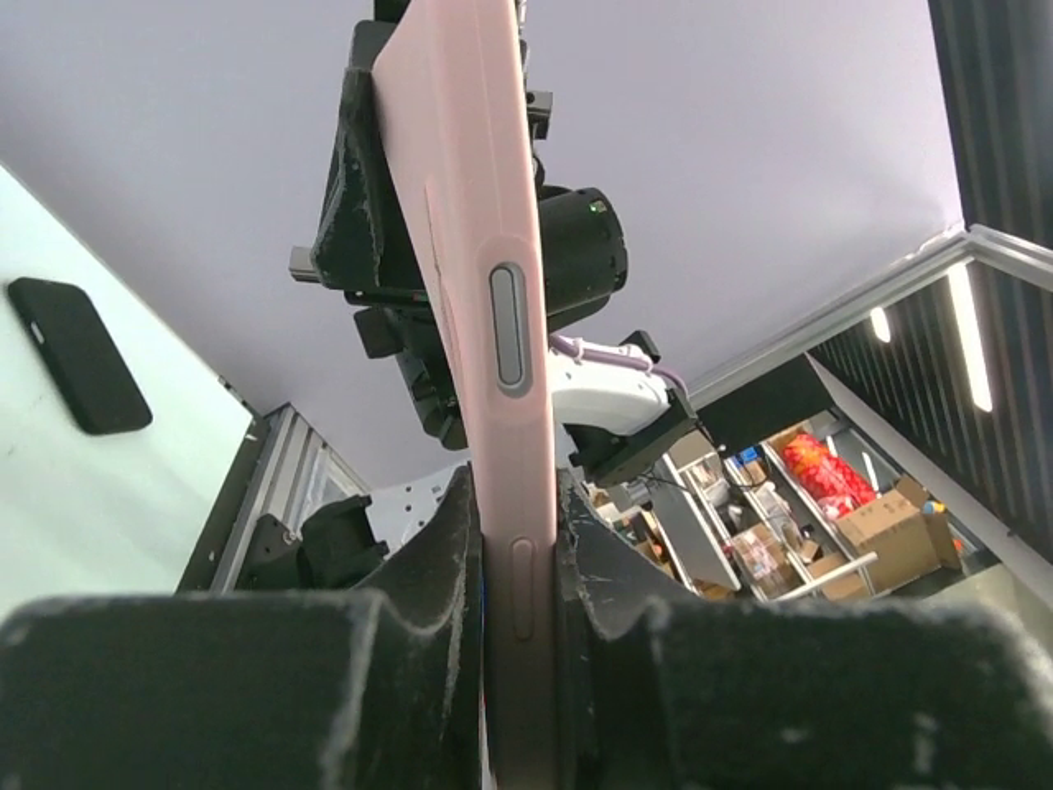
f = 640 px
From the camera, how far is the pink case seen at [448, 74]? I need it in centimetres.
About 8.7 cm.
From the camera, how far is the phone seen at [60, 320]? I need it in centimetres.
About 56.2 cm.
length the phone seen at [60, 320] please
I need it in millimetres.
About 154 mm.
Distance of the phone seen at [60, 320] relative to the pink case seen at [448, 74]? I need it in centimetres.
About 62.5 cm.
